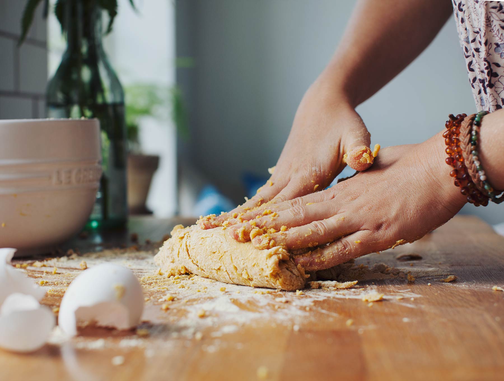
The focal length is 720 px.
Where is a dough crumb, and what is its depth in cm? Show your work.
Position in the image: (331, 285)
Opposite edges: (308, 285), (357, 282)
Span in the image = sqrt((357 - 308)^2 + (285 - 282)^2) = 49 px
Real span ≈ 4.0 cm
Depth = focal length * real span / span in the image = 720 * 4.0 / 49 = 58.8 cm
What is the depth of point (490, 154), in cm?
53.3
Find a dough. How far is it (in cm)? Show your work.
Position in the image: (228, 259)
Opposite edges: (163, 246), (305, 278)
Span in the image = sqrt((305 - 163)^2 + (278 - 246)^2) = 146 px
Real span ≈ 12.0 cm
Depth = focal length * real span / span in the image = 720 * 12.0 / 146 = 59.2 cm
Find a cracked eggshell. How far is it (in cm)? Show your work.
Position in the image: (102, 299)
Opposite edges: (59, 313), (140, 288)
Span in the image = sqrt((140 - 59)^2 + (313 - 288)^2) = 85 px
Real span ≈ 5.6 cm
Depth = focal length * real span / span in the image = 720 * 5.6 / 85 = 47.4 cm
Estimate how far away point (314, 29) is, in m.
2.052
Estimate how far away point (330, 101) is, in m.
0.678
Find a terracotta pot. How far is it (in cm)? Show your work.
Position in the image: (140, 181)
Opposite edges: (135, 213), (143, 155)
Span in the image = sqrt((143 - 135)^2 + (213 - 155)^2) = 59 px
Real span ≈ 11.5 cm
Depth = focal length * real span / span in the image = 720 * 11.5 / 59 = 140.3 cm
